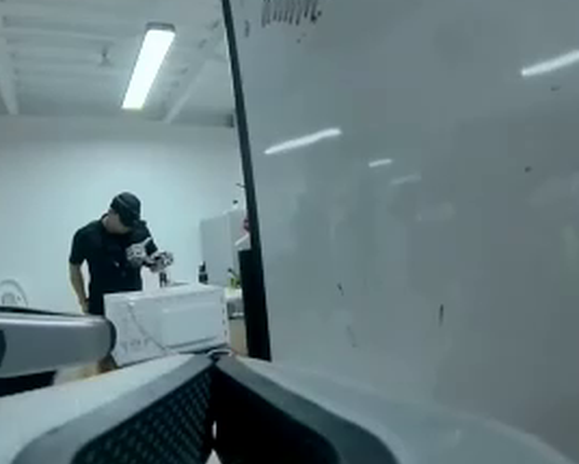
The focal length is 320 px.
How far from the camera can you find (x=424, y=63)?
12.01 inches

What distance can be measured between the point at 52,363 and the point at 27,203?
3.328 metres

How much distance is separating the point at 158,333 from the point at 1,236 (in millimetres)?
2513

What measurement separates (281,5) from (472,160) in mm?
345

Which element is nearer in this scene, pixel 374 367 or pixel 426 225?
pixel 426 225

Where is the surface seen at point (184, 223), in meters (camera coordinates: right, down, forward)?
(-1.129, -0.082, 3.416)

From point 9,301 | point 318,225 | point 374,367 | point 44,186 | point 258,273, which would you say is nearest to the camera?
point 374,367

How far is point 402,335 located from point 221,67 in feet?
9.677

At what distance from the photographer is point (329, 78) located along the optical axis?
15.10 inches

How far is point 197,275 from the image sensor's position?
3.448 m

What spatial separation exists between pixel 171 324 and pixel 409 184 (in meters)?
1.057

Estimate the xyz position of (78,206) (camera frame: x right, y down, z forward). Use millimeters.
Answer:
(-2056, -225, 2771)

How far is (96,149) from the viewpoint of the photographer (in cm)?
290.9

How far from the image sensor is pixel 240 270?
497mm

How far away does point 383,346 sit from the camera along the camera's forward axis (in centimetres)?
35.9

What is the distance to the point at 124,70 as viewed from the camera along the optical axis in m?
2.520

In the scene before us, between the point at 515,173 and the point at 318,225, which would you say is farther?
the point at 318,225

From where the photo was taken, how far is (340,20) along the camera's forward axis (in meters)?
0.362

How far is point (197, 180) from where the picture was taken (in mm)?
3541

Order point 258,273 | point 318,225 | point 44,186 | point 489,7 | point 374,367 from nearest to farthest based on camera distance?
point 489,7 → point 374,367 → point 318,225 → point 258,273 → point 44,186

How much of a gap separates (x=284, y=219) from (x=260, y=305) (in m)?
0.137

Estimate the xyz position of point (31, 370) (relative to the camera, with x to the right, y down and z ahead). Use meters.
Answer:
(-0.132, 0.079, 0.134)
